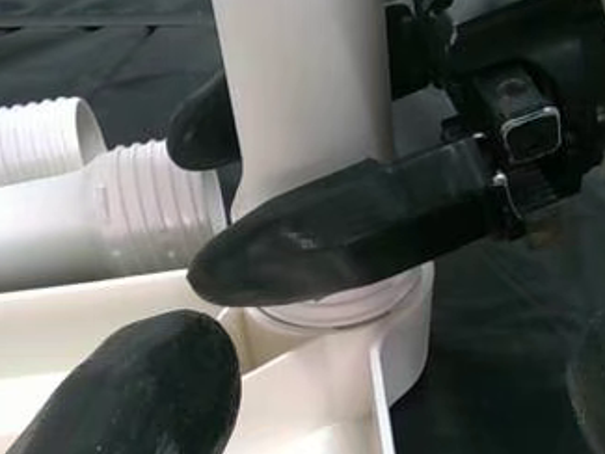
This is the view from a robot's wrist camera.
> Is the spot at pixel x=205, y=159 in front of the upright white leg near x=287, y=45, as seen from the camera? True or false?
false
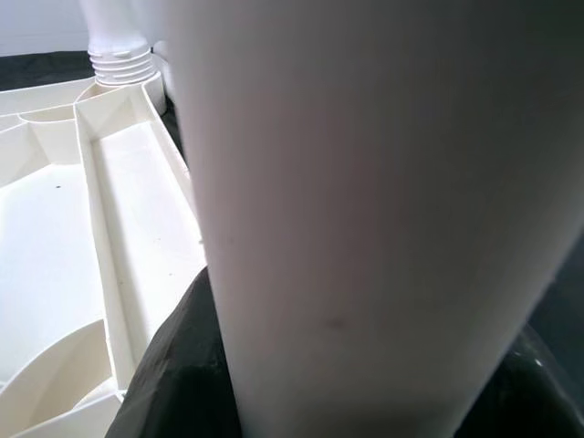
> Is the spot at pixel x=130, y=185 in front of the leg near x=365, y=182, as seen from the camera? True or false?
false
